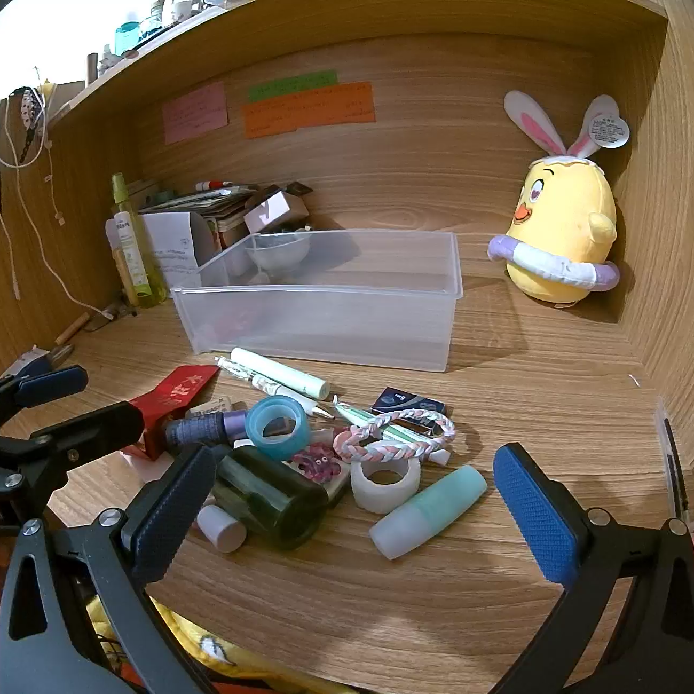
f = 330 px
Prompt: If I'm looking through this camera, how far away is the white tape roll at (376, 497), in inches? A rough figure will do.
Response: 6 inches

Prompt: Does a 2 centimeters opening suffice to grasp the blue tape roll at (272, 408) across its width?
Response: No

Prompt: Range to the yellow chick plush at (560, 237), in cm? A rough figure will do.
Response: 27 centimeters

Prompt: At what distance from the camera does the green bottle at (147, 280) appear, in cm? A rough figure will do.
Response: 42 centimeters

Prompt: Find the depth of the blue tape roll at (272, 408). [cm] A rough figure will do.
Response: 21 centimeters

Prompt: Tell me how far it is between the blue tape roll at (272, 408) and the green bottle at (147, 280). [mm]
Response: 367 millimeters

